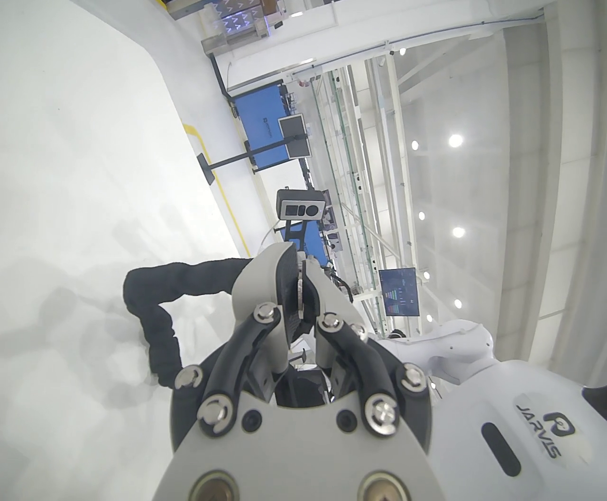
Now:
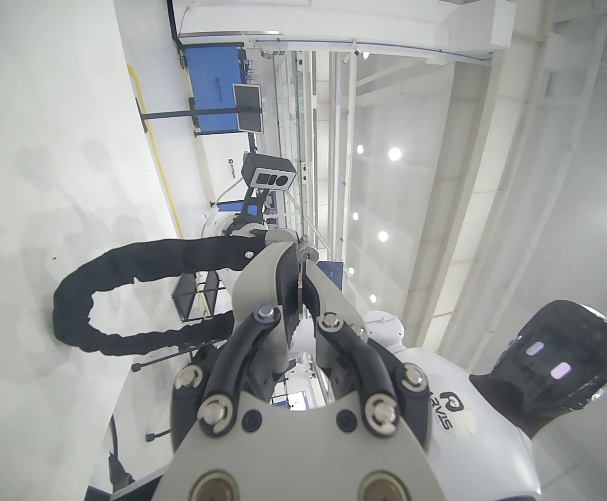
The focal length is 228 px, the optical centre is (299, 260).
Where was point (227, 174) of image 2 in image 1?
hidden
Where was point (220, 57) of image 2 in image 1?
[264, 99]
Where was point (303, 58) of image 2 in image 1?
[339, 74]
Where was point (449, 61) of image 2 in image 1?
[495, 30]
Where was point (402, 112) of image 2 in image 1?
[455, 95]
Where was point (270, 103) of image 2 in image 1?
[316, 126]
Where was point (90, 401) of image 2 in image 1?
hidden
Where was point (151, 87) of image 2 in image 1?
[212, 140]
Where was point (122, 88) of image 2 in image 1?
[184, 151]
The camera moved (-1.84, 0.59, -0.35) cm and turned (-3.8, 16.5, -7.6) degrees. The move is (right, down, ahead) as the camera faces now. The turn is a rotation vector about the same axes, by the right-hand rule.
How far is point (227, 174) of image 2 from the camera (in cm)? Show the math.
In image 1: hidden, so can't triangulate
Estimated depth ≈ 404.5 cm
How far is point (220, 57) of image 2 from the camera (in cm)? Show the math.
In image 1: (264, 99)
Lens distortion: too large to triangulate
Estimated depth ≈ 330.0 cm
